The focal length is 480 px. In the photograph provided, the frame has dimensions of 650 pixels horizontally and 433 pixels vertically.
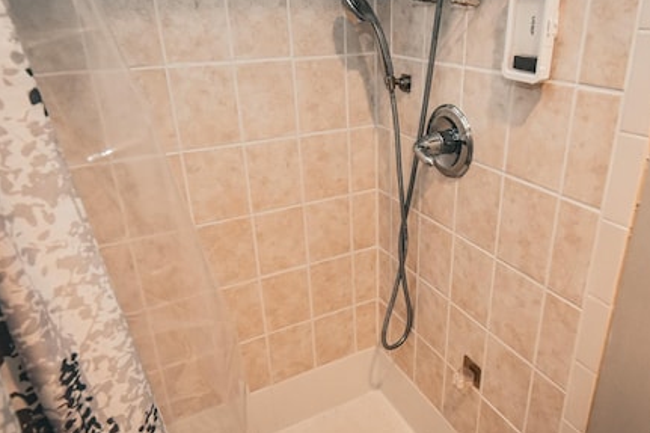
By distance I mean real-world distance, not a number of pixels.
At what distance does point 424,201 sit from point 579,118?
0.57 m

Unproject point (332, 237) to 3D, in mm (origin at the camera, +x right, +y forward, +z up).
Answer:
(31, 1570, -70)

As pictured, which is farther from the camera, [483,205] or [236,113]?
[236,113]

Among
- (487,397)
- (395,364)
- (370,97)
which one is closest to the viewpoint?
(487,397)

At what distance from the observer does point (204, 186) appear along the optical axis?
135 cm

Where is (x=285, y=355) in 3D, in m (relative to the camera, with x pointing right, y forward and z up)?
(-0.13, 1.65, -0.47)

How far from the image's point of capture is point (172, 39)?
3.94 ft

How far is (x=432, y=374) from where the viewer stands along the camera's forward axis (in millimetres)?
1484

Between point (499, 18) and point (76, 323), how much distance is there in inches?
34.8

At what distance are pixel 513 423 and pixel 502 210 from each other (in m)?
0.54

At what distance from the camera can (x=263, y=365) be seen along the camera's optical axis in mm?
1622

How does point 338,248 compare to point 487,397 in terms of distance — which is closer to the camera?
point 487,397

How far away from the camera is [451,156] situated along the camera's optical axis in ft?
3.79

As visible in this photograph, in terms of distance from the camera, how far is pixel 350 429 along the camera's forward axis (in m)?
1.71

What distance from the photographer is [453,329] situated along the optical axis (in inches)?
52.0

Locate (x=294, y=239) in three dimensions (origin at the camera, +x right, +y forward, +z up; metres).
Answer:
(-0.09, 1.51, -0.07)

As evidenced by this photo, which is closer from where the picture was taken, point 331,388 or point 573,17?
point 573,17

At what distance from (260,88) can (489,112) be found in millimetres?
615

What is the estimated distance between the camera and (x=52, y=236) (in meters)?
0.56

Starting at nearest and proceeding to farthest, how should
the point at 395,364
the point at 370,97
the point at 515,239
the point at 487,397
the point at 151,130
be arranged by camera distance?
the point at 151,130
the point at 515,239
the point at 487,397
the point at 370,97
the point at 395,364

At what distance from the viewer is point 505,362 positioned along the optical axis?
112 cm

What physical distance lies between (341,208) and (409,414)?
2.56 ft

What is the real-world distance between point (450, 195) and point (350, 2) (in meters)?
0.55
